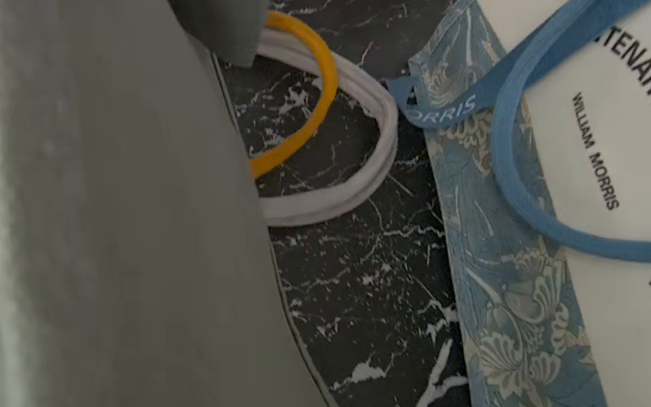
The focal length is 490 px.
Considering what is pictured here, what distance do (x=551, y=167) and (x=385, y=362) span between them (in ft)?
0.587

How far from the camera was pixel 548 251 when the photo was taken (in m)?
0.408

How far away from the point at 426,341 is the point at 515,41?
234 mm

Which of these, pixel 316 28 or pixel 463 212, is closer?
pixel 463 212

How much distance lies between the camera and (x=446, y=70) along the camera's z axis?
0.512m

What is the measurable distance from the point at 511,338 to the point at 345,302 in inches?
4.61

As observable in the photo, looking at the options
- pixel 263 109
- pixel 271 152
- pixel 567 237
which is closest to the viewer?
pixel 567 237

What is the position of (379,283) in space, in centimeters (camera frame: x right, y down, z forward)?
(3.8, 6.1, 44.6)

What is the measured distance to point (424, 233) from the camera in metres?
0.484

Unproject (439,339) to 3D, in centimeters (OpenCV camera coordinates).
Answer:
(8.3, 10.0, 45.2)

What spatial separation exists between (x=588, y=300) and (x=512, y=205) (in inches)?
2.65

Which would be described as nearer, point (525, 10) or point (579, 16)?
point (579, 16)

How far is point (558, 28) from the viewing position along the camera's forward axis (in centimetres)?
38.8

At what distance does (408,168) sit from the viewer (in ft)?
1.655

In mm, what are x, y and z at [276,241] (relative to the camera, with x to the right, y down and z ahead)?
(-43, 30, 419)

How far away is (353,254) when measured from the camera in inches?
17.55

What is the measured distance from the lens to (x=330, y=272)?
1.414 feet

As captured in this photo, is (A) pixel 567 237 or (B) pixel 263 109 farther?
(B) pixel 263 109

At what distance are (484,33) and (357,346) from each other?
26.9 centimetres

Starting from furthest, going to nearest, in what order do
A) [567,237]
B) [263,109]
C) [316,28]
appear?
[316,28] → [263,109] → [567,237]

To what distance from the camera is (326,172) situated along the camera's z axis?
465mm

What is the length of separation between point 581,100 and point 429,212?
0.471ft

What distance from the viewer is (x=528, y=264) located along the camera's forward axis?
1.387ft
